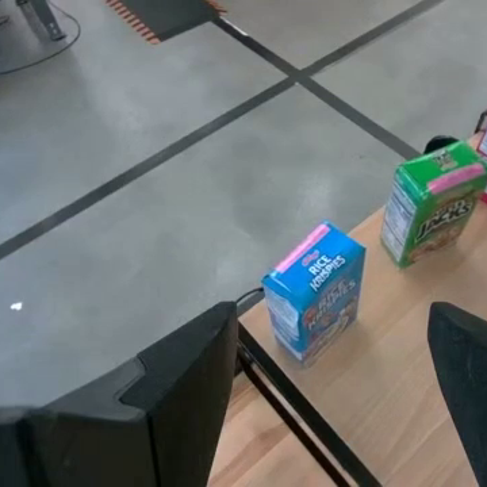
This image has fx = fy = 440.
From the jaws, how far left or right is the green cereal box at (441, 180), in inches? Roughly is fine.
Right 4 inches

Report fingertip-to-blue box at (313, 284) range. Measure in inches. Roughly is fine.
8 inches

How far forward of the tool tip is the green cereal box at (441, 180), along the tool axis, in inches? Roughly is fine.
11 inches

